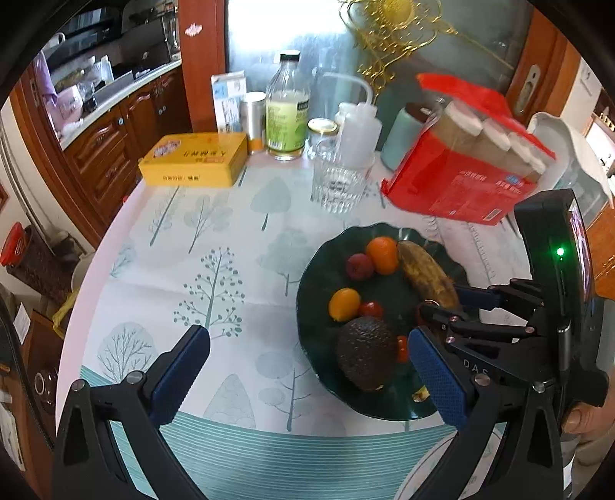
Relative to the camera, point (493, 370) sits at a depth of 0.086 metres.
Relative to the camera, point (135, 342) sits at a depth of 0.213 metres.
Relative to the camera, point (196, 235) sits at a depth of 0.299 metres.
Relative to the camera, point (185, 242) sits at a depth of 0.291 metres.
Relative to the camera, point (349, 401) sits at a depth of 0.186 metres.
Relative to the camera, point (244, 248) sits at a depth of 0.295 metres.
